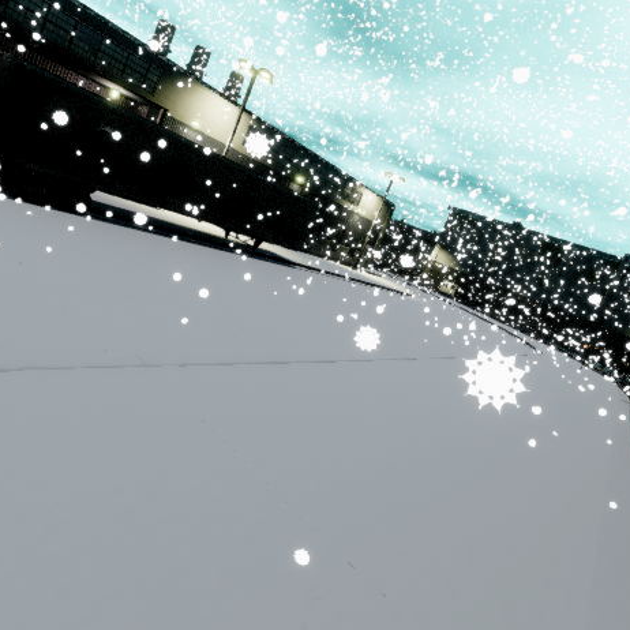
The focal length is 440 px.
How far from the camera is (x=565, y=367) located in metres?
30.1

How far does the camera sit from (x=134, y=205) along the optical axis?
2103 centimetres

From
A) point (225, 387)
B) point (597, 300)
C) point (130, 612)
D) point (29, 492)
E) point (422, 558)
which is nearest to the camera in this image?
point (130, 612)

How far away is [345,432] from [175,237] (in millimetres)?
10400

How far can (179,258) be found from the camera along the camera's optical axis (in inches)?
568

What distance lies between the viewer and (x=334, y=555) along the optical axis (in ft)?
12.5

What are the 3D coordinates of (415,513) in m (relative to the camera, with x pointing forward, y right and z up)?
(4.93, 1.08, -2.11)

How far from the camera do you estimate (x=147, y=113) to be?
2372 centimetres

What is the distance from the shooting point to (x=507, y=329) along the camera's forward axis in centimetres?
4874

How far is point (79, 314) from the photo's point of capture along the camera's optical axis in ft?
23.0

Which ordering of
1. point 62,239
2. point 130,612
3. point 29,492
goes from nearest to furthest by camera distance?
point 130,612, point 29,492, point 62,239

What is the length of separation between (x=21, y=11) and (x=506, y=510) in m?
25.1

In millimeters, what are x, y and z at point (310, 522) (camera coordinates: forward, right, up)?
(4099, -40, -1828)

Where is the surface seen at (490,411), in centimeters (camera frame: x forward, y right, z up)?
(1047, 412, -220)

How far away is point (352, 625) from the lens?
10.7 ft

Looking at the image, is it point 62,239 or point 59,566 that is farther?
point 62,239

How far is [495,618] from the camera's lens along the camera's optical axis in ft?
12.8

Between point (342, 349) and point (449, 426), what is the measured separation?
394 cm

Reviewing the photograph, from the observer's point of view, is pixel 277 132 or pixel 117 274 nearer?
pixel 117 274

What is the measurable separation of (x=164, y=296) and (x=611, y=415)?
57.1 ft

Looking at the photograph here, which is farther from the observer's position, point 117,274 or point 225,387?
point 117,274

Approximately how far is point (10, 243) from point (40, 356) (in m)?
5.70

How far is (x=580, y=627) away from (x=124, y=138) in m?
16.2
